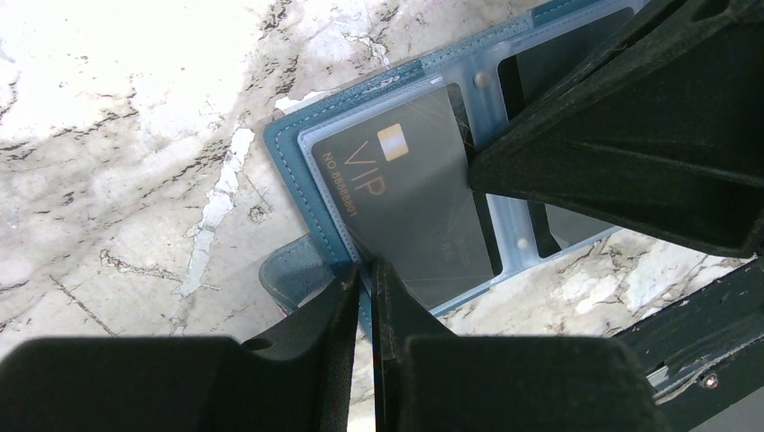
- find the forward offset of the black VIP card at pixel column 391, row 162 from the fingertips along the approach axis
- 0.8 inches
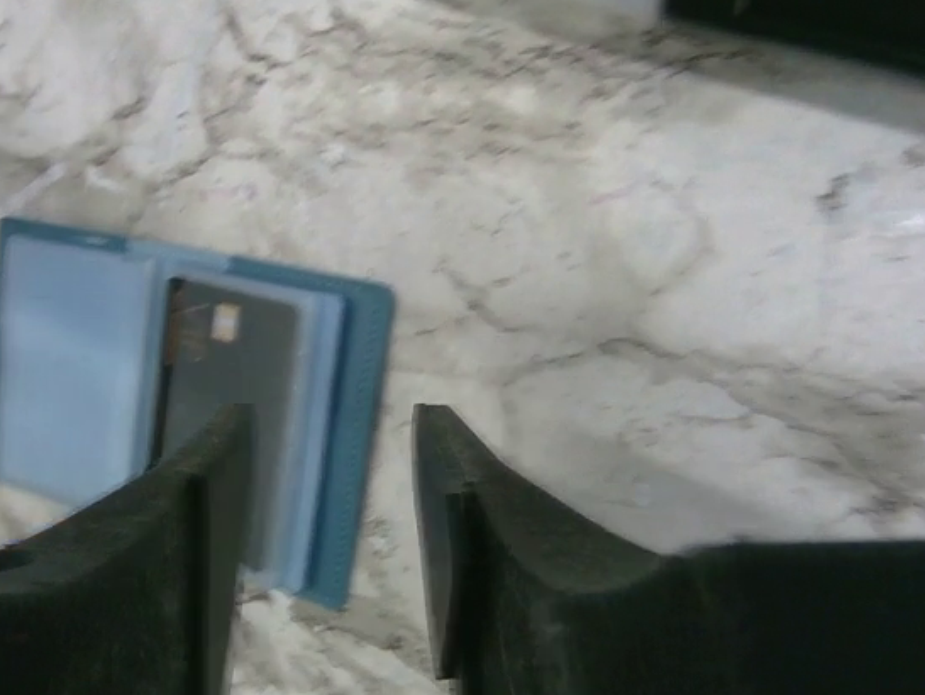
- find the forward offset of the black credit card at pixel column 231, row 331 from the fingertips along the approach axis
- 2.6 inches
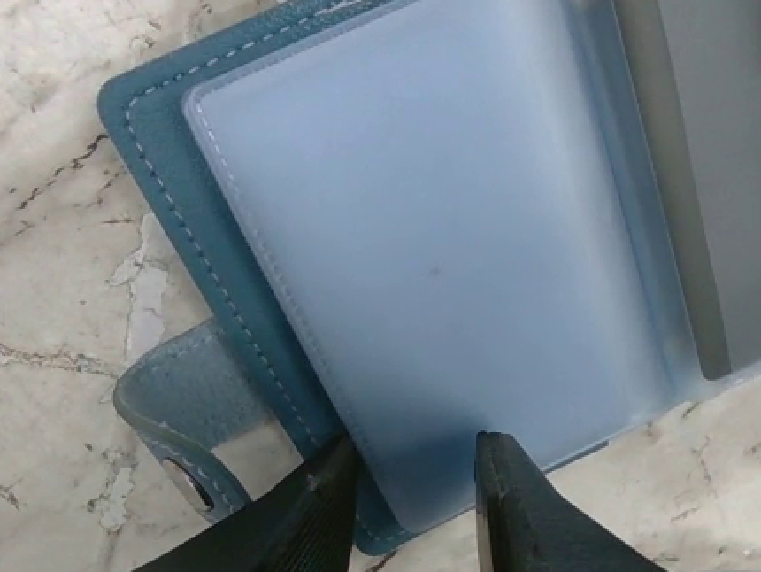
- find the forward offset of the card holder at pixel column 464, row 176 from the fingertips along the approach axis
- 0.9 inches
